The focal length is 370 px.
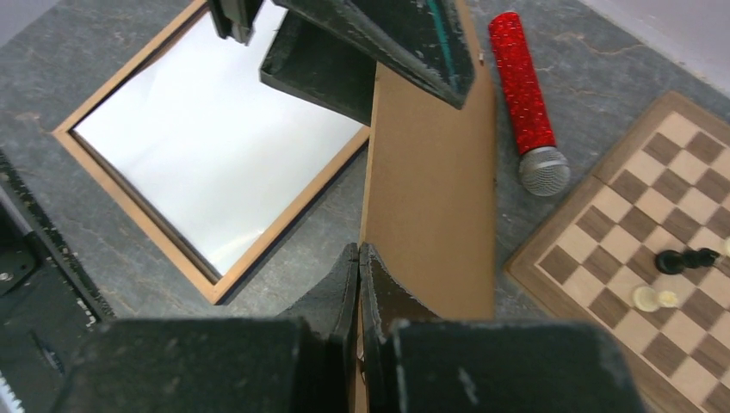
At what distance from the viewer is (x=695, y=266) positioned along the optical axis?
33.4cm

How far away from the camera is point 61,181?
495mm

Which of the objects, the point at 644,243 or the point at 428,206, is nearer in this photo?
the point at 428,206

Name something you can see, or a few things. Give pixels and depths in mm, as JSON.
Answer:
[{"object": "red microphone", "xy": [525, 95], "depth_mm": 424}, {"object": "wooden chessboard", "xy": [655, 258], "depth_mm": 374}]

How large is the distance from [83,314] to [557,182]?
0.568 meters

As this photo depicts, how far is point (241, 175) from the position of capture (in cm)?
47.0

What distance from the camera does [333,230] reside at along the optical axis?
44.1 centimetres

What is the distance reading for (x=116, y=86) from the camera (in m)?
0.507

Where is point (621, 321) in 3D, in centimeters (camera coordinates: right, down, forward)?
(25.6, 11.2, 36.4)

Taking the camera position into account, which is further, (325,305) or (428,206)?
(428,206)

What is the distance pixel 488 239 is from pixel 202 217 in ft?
1.109

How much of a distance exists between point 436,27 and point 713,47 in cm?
52.5

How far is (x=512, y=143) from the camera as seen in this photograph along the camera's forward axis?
17.59 inches

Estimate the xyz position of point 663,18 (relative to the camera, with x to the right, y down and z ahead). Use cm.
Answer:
(36.5, -23.1, 44.8)

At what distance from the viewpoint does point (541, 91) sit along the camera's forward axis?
430 millimetres

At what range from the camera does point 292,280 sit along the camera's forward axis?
43.1cm

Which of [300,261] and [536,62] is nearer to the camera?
[300,261]

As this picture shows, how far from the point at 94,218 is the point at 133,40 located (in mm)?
270
